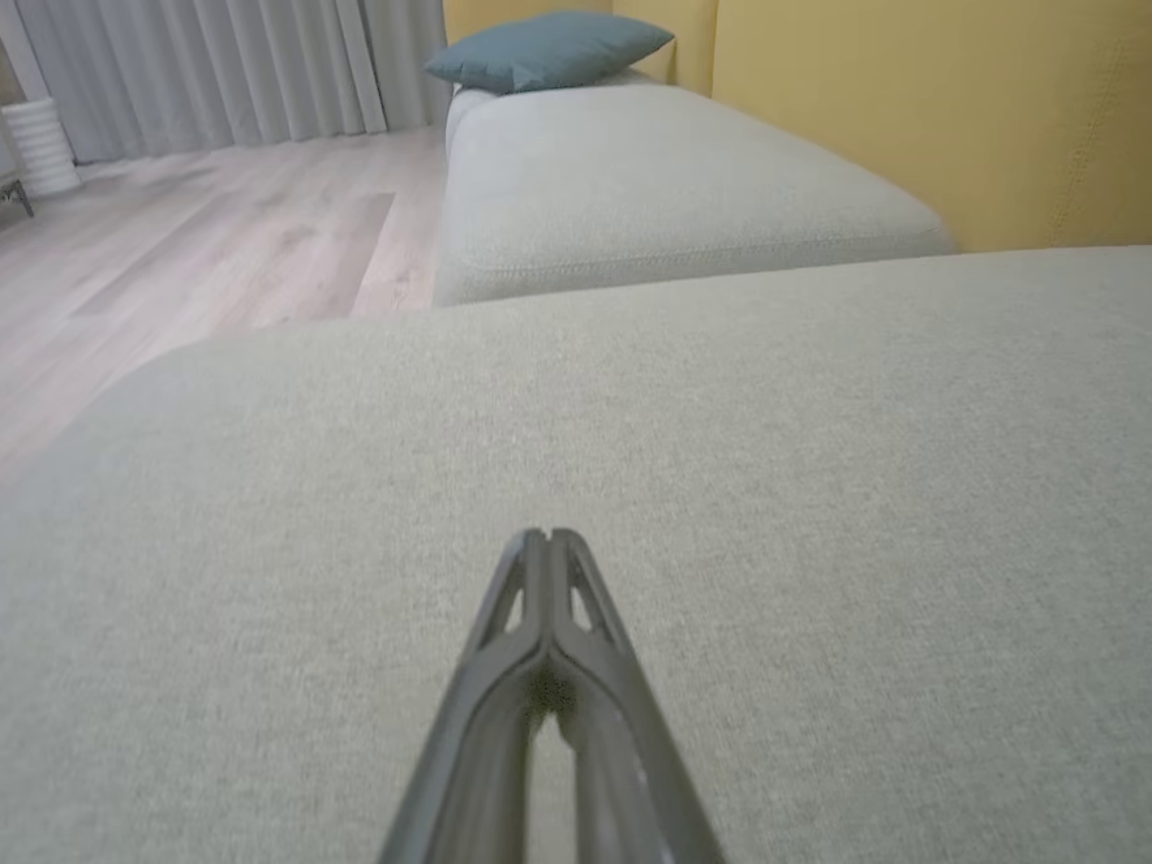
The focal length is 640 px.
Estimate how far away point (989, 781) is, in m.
0.180
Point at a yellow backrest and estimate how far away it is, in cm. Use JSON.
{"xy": [1080, 117], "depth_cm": 55.7}
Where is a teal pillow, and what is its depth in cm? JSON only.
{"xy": [559, 50], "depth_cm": 149.8}
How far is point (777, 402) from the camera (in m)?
0.313
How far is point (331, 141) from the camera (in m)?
3.225
